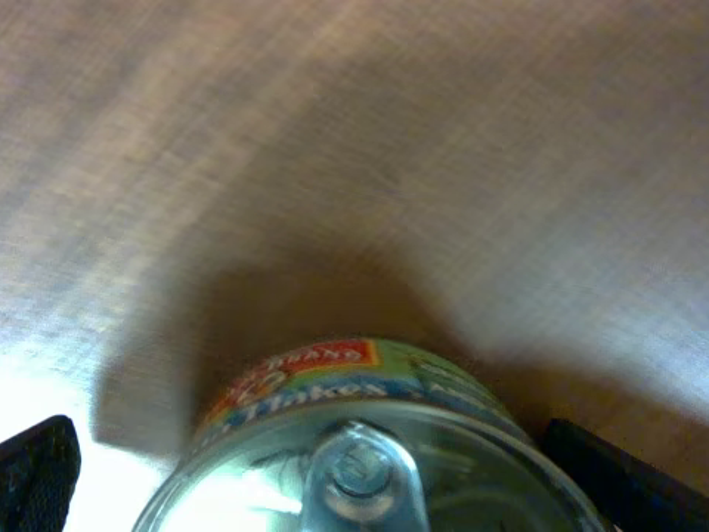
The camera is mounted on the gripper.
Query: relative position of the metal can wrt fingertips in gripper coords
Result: That's 0.3 inches to the right, 0.7 inches up and 0.7 inches back.
